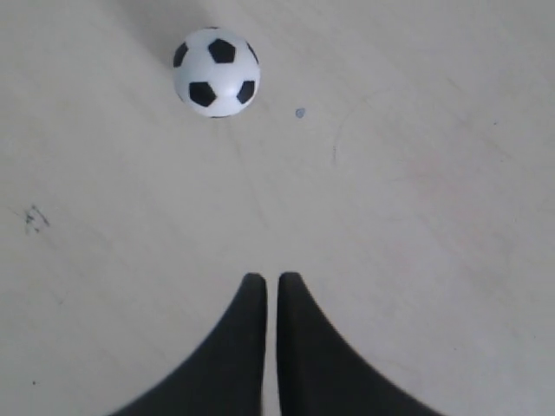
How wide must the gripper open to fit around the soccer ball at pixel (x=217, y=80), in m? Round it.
0.03 m
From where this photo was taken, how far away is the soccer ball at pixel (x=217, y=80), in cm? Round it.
16 cm
